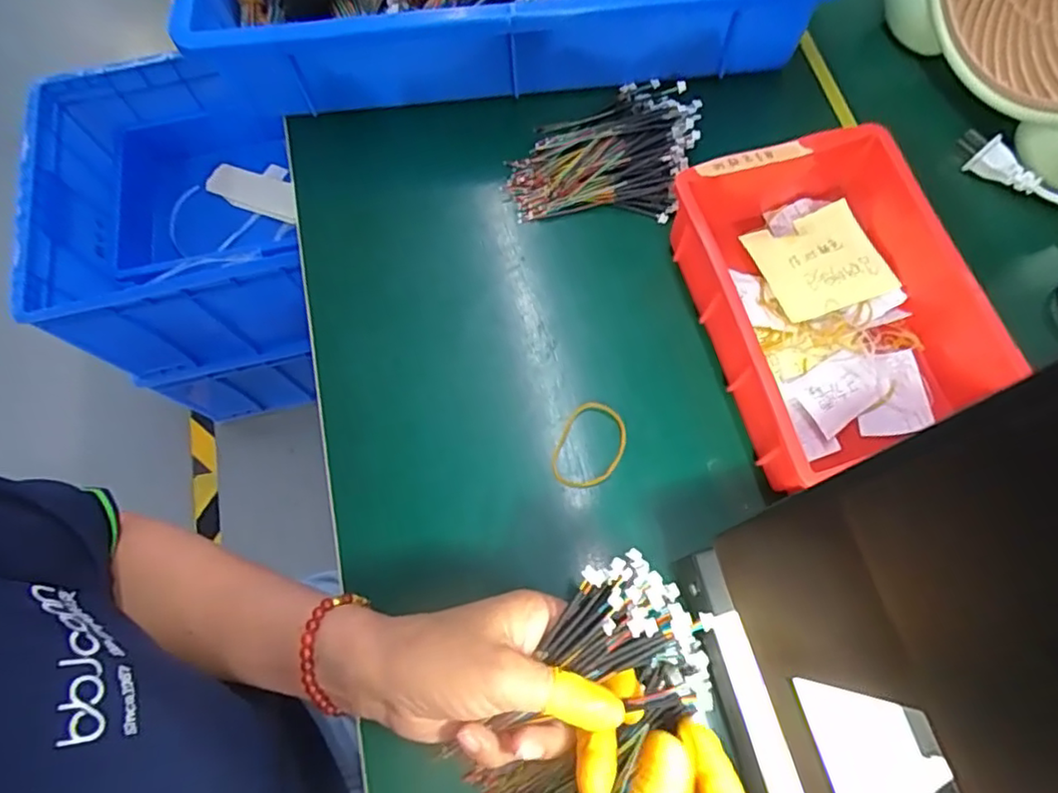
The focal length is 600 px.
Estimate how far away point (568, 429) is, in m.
0.363
